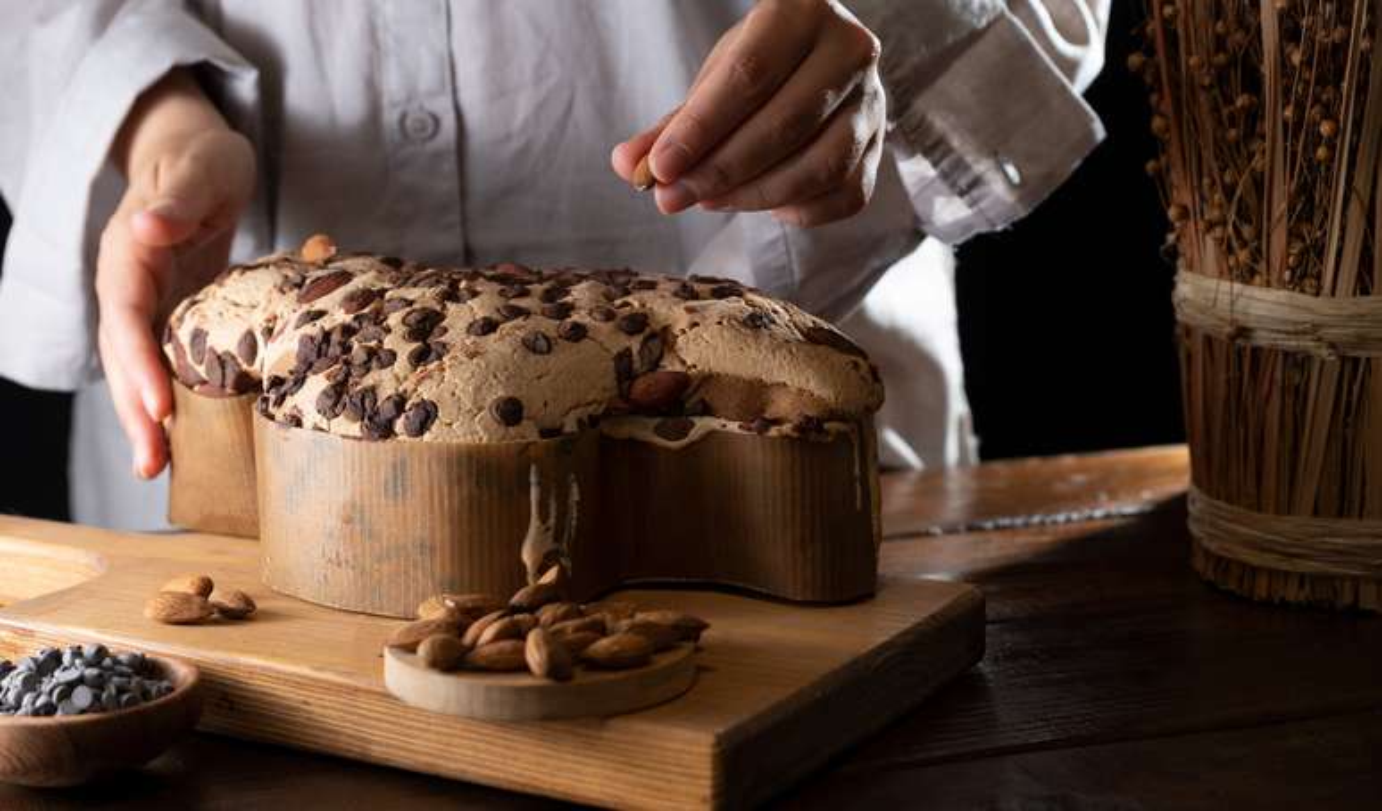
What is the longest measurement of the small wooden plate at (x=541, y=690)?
~10.7 centimetres.
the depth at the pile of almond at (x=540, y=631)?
~93.7 centimetres.
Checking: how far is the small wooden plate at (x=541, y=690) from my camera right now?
~92.1 centimetres.
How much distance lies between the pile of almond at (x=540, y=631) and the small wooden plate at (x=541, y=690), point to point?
~2.5 centimetres.
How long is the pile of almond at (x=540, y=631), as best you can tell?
~11.6 centimetres.
